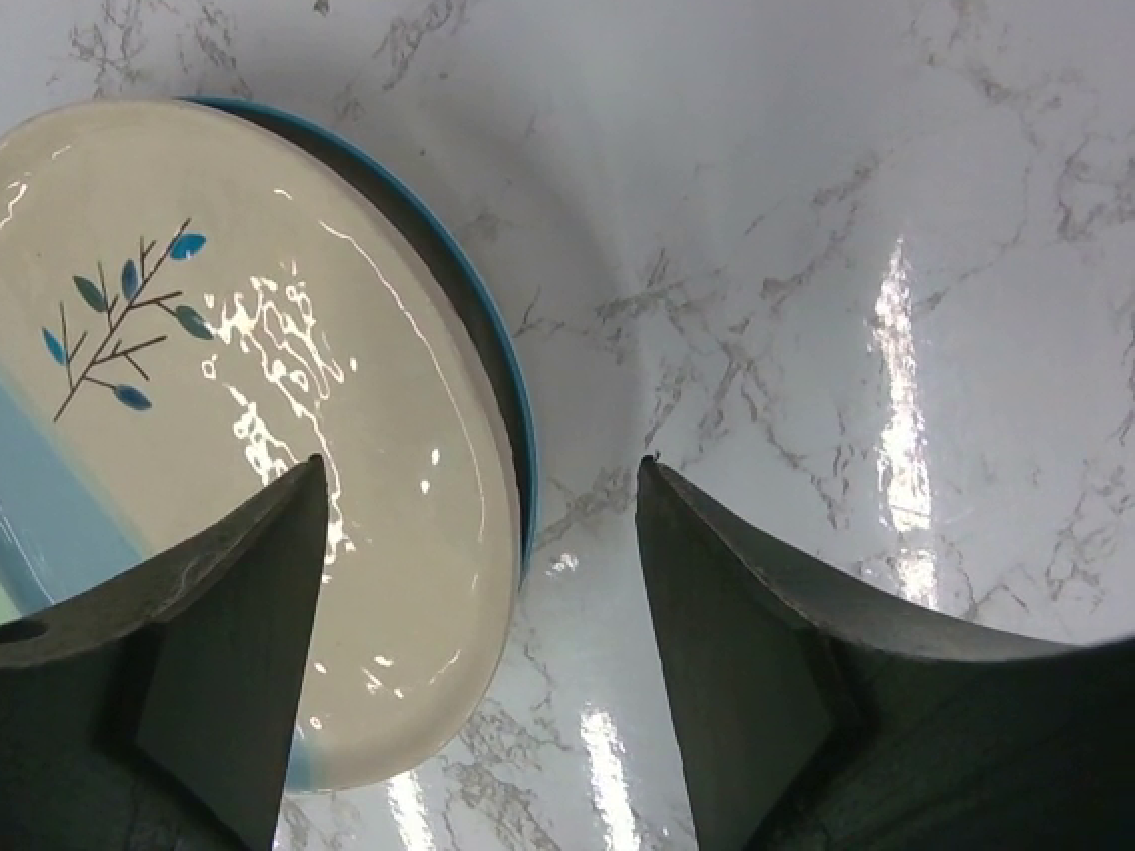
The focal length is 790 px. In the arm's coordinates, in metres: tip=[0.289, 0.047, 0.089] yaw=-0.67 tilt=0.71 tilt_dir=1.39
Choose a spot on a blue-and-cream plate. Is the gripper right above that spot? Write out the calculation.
Blue-and-cream plate: at (171, 311)
Spot straight below the gripper: (586, 381)
Gap right in the image ≈ -0.104 m
Gap up in the image ≈ 0.021 m
Image right, in the arm's axes = (cos(yaw), sin(yaw)) = (cos(-0.67), sin(-0.67)) = (0.784, -0.621)
Image up, in the arm's axes = (-sin(yaw), cos(yaw)) = (0.621, 0.784)
Move = gap right × image right + gap up × image up = -0.104 × (0.784, -0.621) + 0.021 × (0.621, 0.784) = (-0.068, 0.081) m
New position = tip + move = (0.289, 0.047) + (-0.068, 0.081) = (0.221, 0.128) m
Distance to move = √((-0.068)² + 0.081²) = 0.106 m
Lined up (within 0.02 m)? 0.106 ≥ 0.02, so no
